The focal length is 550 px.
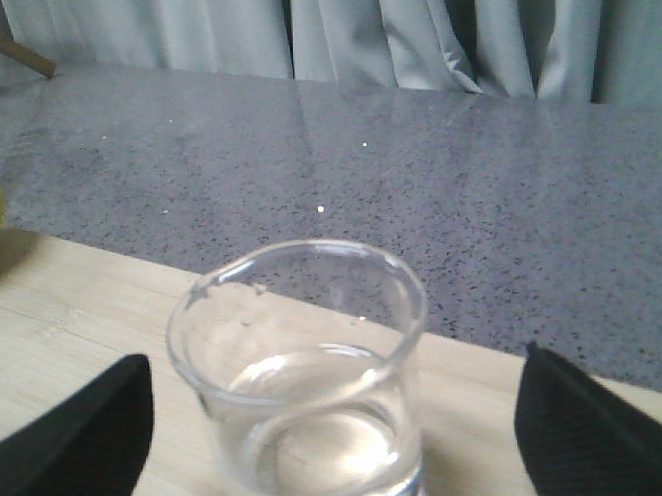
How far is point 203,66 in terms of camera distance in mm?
642

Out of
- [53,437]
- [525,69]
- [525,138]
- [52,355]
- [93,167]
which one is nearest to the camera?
[53,437]

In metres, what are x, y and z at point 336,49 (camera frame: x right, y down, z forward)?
(0.005, -0.187, 0.520)

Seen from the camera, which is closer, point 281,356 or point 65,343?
point 281,356

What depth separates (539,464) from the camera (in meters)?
0.108

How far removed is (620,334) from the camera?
0.667 ft

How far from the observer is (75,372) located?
0.188 m

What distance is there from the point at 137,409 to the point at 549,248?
205mm

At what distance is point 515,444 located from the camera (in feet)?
0.472

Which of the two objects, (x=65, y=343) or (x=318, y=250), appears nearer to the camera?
(x=318, y=250)

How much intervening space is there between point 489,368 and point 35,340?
0.159 m

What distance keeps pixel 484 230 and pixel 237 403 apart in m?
0.193

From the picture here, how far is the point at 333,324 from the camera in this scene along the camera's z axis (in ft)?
0.564

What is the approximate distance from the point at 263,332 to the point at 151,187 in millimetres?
236

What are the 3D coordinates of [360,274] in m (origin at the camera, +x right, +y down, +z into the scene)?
(0.008, 0.007, 0.144)

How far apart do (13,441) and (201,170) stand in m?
0.315

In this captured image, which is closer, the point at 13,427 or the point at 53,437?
the point at 53,437

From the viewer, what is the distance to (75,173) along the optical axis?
0.398 metres

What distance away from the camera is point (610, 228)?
267mm

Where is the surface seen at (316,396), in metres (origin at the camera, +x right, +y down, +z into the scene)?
(-0.004, 0.037, 0.137)

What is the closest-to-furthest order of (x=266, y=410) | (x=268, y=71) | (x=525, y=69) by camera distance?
(x=266, y=410) → (x=525, y=69) → (x=268, y=71)

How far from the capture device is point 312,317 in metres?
0.164

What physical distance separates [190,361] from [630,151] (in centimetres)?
32.3
